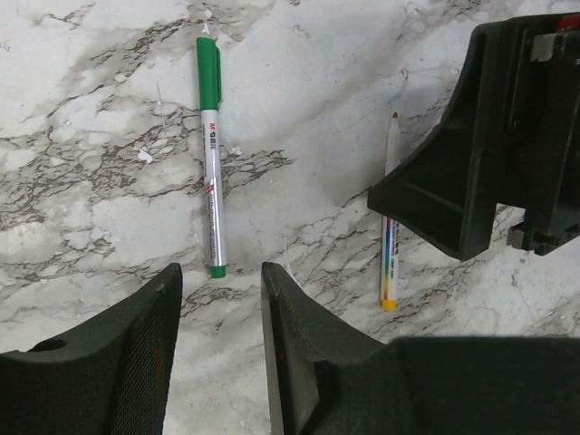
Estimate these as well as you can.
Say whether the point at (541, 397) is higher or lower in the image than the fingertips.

The point at (541, 397) is lower in the image.

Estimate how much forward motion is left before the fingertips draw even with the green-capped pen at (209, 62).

The axial distance from the jaws to the green-capped pen is 13.6 centimetres.

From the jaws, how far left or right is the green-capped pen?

Relative to the jaws, the side-to-side position of the green-capped pen is 1.0 centimetres left.

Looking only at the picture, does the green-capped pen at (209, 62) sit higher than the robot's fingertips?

Yes.

